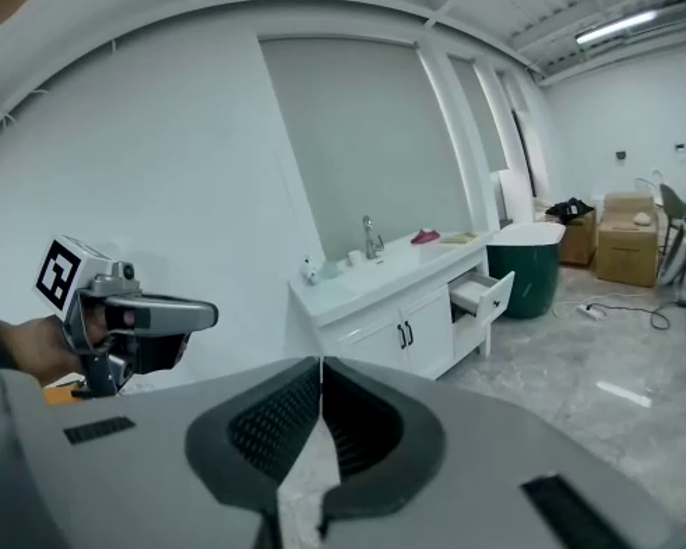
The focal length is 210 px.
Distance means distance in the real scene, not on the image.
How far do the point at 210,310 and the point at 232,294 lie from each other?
0.949 meters

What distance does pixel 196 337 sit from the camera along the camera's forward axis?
38.55 inches

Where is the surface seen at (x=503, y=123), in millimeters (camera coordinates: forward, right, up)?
(1878, 2011, 1778)

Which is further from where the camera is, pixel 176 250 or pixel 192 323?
pixel 176 250

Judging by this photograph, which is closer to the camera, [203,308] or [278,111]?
[203,308]

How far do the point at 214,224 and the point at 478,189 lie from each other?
2.145m

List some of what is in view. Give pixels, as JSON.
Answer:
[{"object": "counter", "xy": [394, 267]}]

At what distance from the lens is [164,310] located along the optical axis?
159 mm

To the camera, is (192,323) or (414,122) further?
(414,122)

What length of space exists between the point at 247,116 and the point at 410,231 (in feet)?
4.454

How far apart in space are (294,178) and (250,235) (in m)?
0.392

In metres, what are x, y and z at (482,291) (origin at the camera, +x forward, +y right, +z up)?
(1.005, 0.726, -0.096)

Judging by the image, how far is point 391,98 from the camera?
54.71 inches

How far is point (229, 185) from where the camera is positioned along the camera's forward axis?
0.938 metres

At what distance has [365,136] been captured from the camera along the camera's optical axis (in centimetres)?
135.0

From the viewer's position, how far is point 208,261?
95.9 cm

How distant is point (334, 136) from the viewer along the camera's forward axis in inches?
49.86

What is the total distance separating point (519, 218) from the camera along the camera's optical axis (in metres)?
2.265
